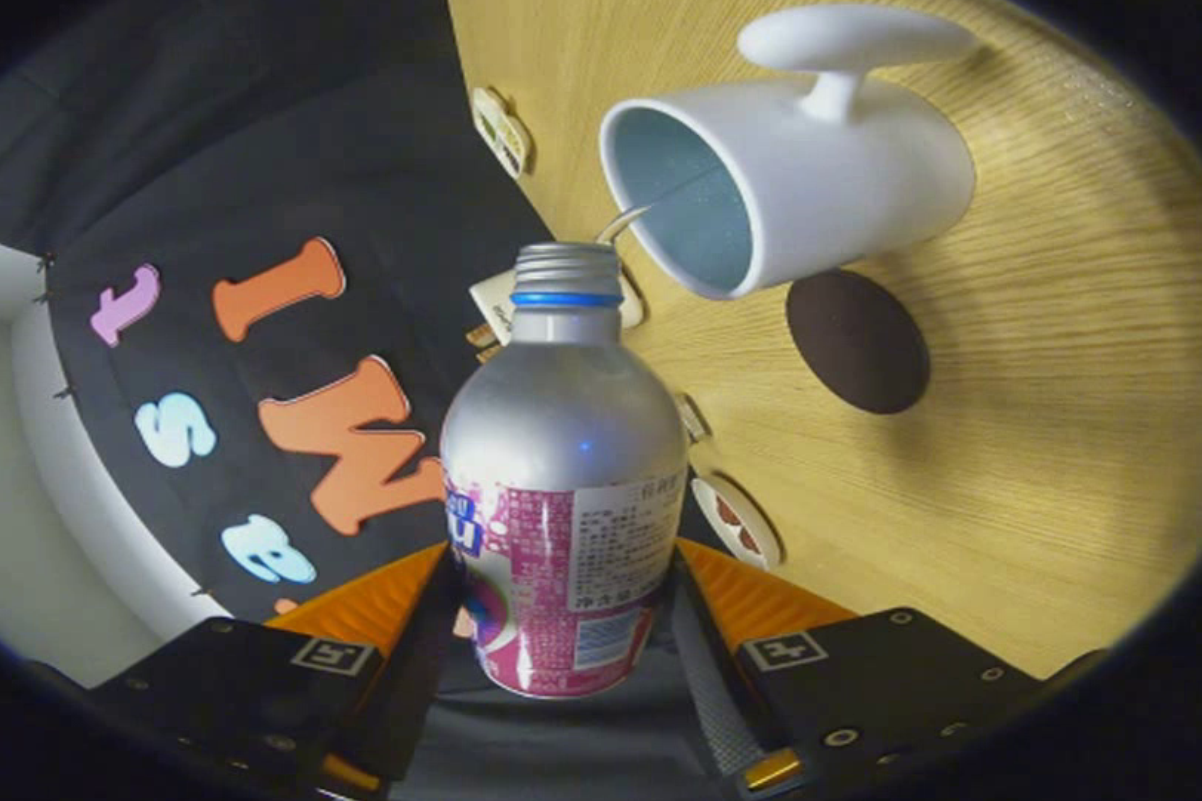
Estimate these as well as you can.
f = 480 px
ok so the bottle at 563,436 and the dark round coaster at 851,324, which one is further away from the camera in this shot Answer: the dark round coaster
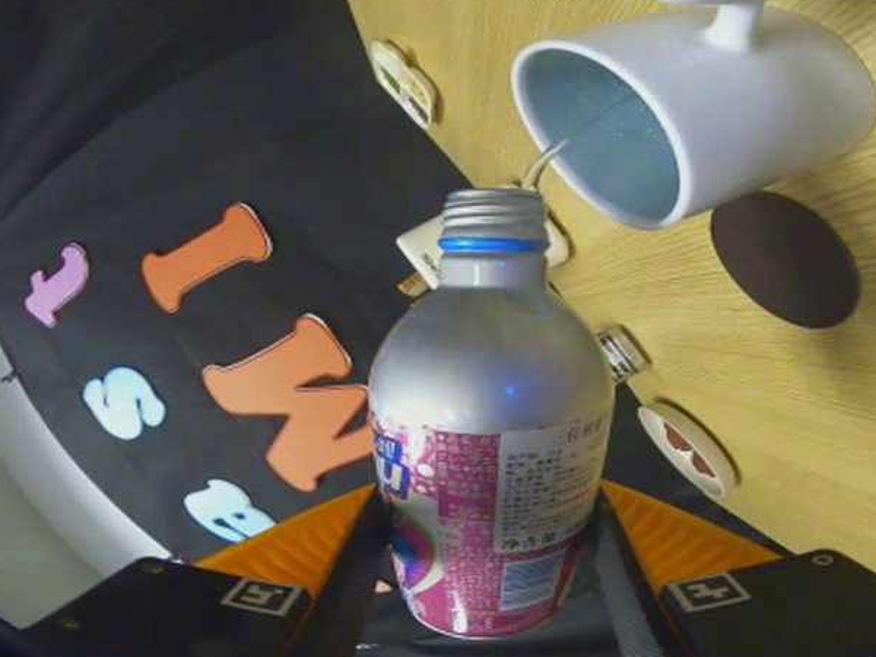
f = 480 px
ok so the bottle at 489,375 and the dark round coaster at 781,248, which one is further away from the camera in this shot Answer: the dark round coaster
